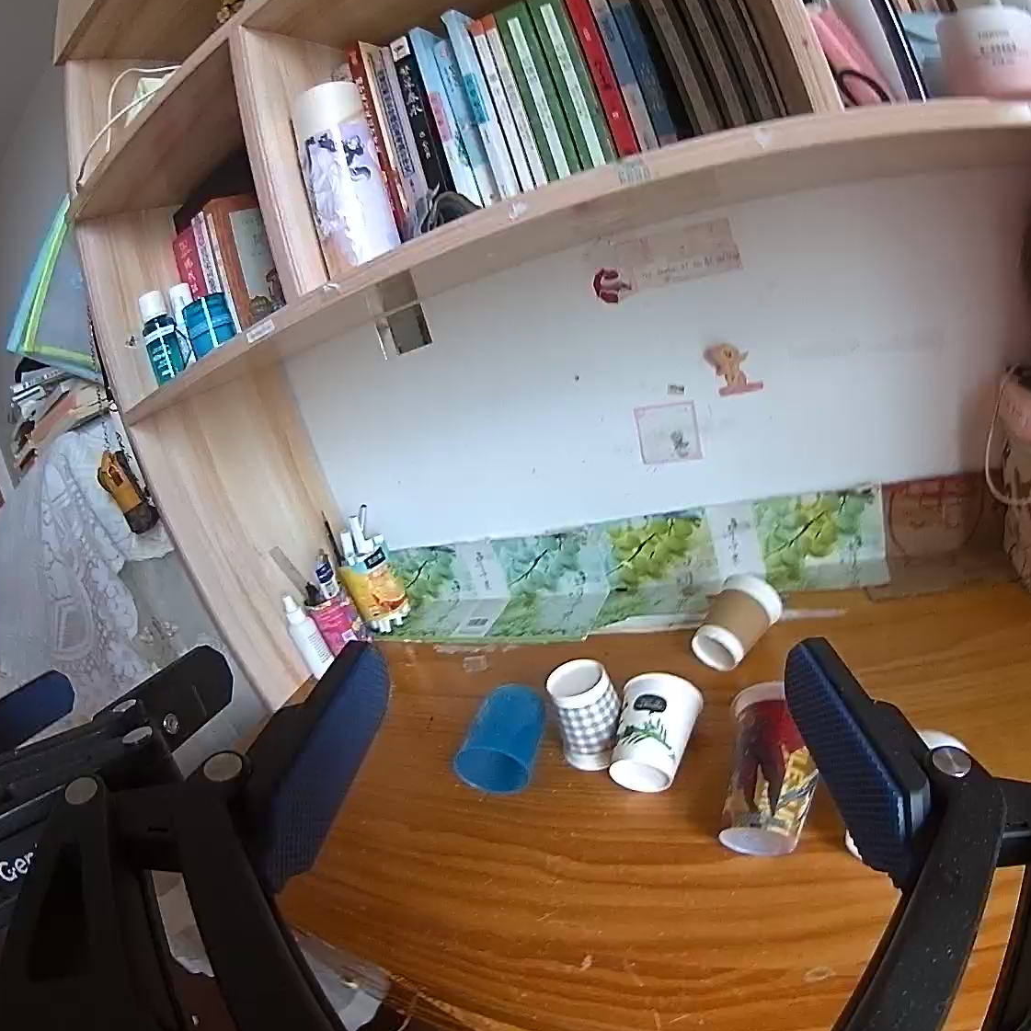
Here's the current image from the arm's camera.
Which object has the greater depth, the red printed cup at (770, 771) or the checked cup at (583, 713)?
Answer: the checked cup
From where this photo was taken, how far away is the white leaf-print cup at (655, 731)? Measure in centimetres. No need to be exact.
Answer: 42 cm
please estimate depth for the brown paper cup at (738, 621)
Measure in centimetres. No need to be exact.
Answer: 53 cm
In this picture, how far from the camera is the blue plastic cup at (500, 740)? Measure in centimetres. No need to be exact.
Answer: 45 cm
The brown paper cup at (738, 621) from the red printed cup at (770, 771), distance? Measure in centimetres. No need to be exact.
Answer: 21 cm
